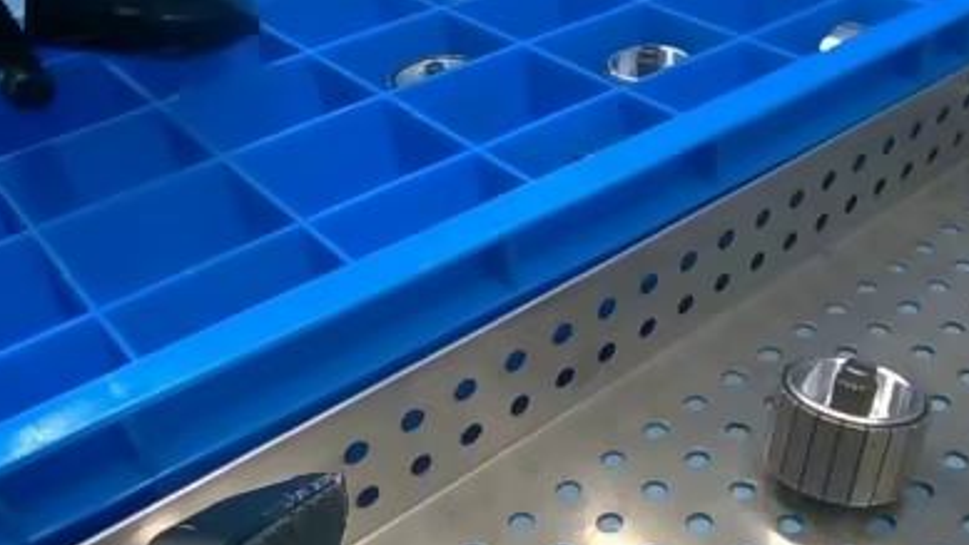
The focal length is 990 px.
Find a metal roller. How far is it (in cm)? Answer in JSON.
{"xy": [853, 419], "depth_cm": 23.2}
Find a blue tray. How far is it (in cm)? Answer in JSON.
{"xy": [237, 267], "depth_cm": 27.8}
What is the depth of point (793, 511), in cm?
25.2
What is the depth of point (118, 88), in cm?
35.9
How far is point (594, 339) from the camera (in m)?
0.274
